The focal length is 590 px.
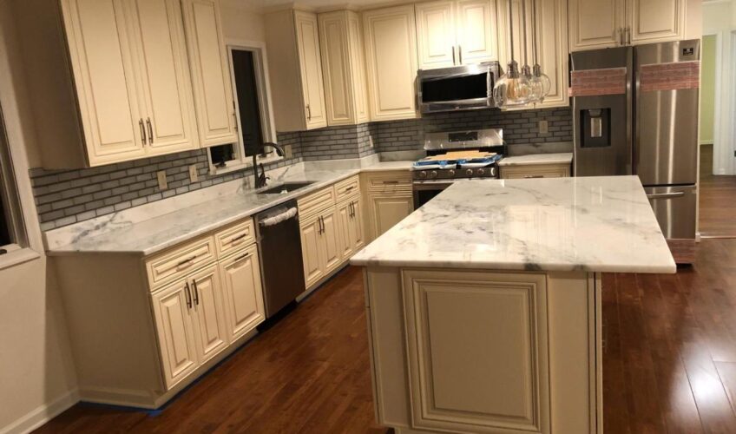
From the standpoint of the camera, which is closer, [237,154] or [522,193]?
[522,193]

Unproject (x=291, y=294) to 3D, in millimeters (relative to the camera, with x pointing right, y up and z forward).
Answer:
(-541, -547, 4184)

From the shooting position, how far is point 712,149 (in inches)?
402

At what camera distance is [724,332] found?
3.38 m

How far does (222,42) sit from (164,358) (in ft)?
6.96

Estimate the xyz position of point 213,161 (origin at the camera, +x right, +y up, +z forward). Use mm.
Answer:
(-1145, 414, 4387)

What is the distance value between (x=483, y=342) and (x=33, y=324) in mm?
2224

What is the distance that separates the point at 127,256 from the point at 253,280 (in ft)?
3.29

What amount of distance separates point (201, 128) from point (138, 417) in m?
1.75

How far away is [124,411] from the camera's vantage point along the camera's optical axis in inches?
120

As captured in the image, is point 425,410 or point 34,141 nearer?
point 425,410

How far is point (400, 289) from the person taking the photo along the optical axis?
7.61 ft

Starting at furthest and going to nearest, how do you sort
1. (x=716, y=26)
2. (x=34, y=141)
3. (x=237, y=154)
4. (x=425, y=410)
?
1. (x=716, y=26)
2. (x=237, y=154)
3. (x=34, y=141)
4. (x=425, y=410)

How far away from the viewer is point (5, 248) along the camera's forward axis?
2877mm

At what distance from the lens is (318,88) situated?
5.31 meters

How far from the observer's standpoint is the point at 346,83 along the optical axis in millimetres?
5316

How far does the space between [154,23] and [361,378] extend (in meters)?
2.28

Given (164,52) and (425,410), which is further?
(164,52)

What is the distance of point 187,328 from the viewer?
3.12 m

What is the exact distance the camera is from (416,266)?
217 cm

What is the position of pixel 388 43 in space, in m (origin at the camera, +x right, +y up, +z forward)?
(0.19, 1.57, 5.40)

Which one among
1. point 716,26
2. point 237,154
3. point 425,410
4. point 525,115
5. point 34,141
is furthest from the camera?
point 716,26

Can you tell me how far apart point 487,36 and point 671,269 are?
12.2 feet
